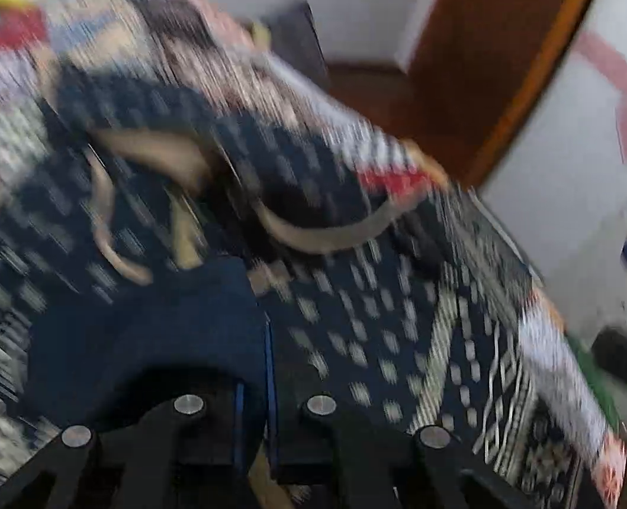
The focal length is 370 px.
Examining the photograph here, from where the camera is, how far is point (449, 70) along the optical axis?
1.746m

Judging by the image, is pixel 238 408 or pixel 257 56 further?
pixel 257 56

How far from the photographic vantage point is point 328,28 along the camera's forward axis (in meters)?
1.551

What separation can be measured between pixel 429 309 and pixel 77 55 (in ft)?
1.652

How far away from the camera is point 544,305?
1.153 ft

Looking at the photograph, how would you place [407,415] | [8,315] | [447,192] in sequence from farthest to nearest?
[447,192], [407,415], [8,315]

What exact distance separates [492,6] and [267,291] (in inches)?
77.51

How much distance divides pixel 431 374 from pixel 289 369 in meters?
0.182

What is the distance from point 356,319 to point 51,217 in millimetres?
226

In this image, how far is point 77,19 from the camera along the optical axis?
15.74 inches

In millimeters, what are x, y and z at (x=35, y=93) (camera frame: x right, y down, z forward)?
(-327, -196, 308)

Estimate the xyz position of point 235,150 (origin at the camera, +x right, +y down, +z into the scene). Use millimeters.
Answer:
(-43, -58, 194)

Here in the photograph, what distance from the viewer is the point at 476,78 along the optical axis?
1.632 metres

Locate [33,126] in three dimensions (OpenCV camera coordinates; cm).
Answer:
(-28.7, -13.4, 27.7)

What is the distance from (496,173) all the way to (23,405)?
1.365 metres

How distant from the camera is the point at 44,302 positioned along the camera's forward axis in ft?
0.571

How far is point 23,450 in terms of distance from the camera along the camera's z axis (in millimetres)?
126

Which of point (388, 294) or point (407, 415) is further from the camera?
point (388, 294)

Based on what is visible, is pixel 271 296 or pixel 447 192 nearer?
pixel 271 296

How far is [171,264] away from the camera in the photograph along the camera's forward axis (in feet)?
0.713

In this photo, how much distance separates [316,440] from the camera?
0.075 m

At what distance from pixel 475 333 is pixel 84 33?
0.609 m

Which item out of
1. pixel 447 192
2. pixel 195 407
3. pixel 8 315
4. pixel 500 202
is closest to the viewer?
pixel 195 407
